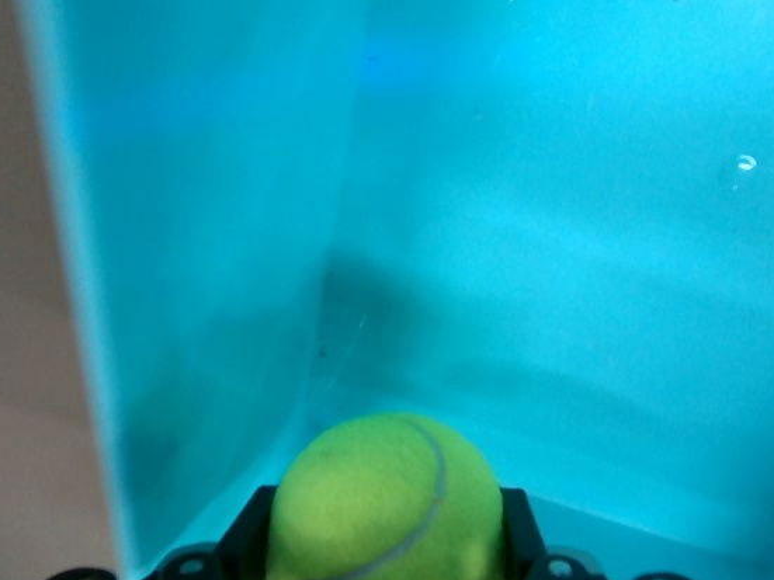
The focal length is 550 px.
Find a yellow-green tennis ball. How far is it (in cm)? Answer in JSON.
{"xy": [388, 544], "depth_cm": 12.2}
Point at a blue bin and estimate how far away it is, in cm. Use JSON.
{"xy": [556, 215], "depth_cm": 16.7}
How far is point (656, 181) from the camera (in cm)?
15.6
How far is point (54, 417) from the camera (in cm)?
26.6
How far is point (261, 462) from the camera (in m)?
0.197
